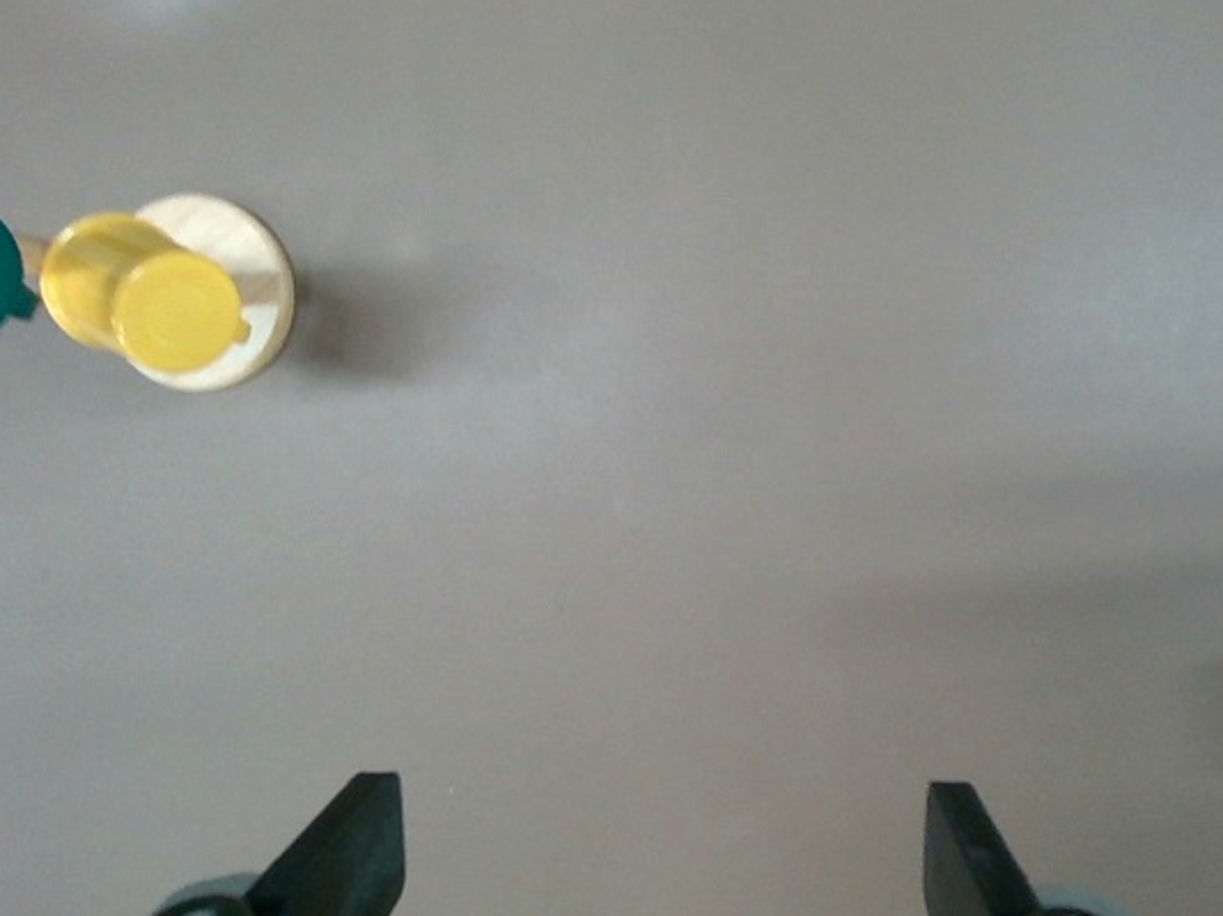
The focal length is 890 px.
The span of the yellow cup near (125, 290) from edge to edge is 6.8 cm.
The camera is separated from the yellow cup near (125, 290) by 44.4 cm.
